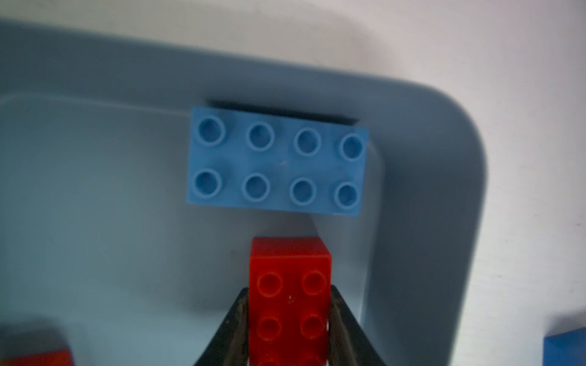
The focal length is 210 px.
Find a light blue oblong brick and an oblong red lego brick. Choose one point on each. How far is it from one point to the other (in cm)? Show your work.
Light blue oblong brick: pixel (277, 163), depth ≈ 7.2 cm
Oblong red lego brick: pixel (290, 304), depth ≈ 8.0 cm
Offset in the image plane ≈ 5.1 cm
Depth offset = 8.0 - 7.2 = 0.8 cm
Distance = √(offset in the image plane² + depth offset²) = √(5.1² + 0.8²) = 5.2 cm
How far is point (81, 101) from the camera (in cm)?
8.2
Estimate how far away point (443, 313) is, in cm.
7.2
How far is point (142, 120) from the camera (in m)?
0.085
